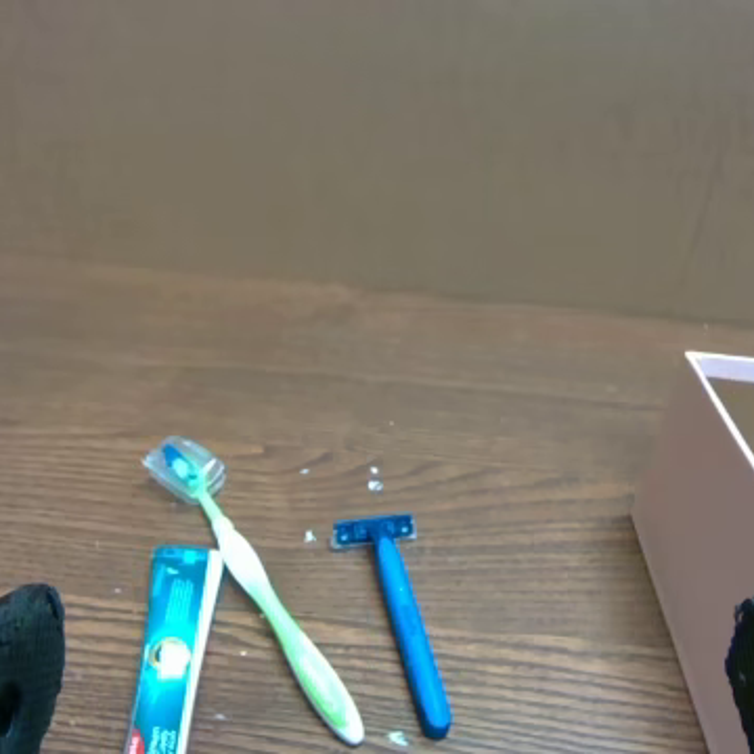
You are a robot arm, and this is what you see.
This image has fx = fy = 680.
**Question:** Quick one: fingertip distance to the teal printed toothpaste tube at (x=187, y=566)?
(1) 23.4 cm
(2) 41.7 cm
**Answer:** 1

**Question:** What distance is the toothbrush at (x=183, y=468) from the robot's fingertips?
(1) 59.8 cm
(2) 129.1 cm
(3) 12.8 cm
(4) 27.7 cm
**Answer:** 4

